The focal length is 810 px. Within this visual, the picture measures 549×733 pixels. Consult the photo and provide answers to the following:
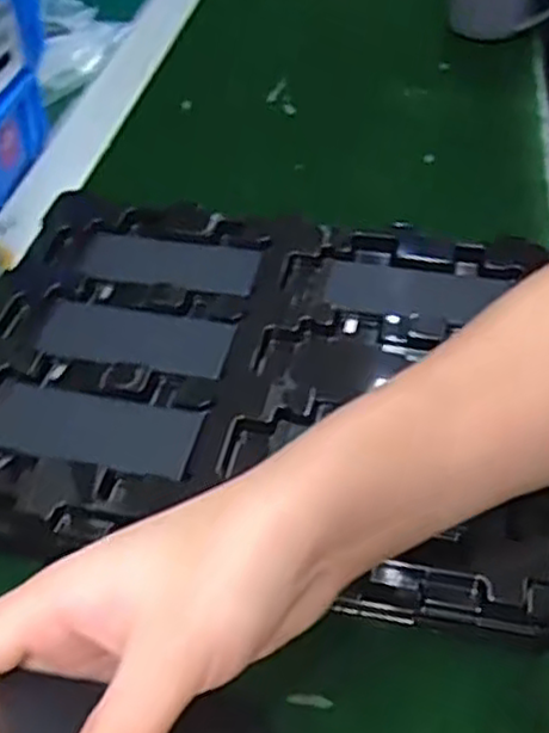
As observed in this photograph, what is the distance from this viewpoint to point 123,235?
1.465ft

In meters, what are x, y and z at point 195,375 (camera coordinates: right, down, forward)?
(-0.037, 0.004, 0.375)

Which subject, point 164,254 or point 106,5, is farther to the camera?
point 106,5

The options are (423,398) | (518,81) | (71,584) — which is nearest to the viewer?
(71,584)

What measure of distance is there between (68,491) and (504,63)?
0.497 m

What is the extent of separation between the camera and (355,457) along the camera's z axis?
0.836 ft

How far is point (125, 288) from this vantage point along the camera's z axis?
1.382 feet

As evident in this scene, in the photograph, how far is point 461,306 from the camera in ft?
1.315

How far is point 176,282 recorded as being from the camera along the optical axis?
419 millimetres

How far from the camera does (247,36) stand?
25.38 inches

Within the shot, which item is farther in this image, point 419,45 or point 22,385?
point 419,45

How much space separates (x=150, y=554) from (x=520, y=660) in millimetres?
154

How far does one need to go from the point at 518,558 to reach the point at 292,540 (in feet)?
0.390

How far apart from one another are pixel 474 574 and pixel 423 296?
0.158 meters

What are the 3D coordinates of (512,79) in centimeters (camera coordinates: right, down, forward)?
(18.0, -21.7, 62.0)

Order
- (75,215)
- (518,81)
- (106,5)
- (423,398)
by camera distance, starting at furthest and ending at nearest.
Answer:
1. (106,5)
2. (518,81)
3. (75,215)
4. (423,398)

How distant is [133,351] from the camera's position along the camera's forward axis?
38.1 centimetres

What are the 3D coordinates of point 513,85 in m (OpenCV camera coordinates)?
(0.180, -0.211, 0.615)

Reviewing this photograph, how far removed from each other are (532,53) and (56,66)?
1.216 feet

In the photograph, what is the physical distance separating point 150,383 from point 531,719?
20.5 centimetres

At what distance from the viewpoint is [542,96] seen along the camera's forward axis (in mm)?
600

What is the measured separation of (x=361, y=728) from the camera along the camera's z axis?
0.936ft

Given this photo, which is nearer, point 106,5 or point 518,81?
point 518,81
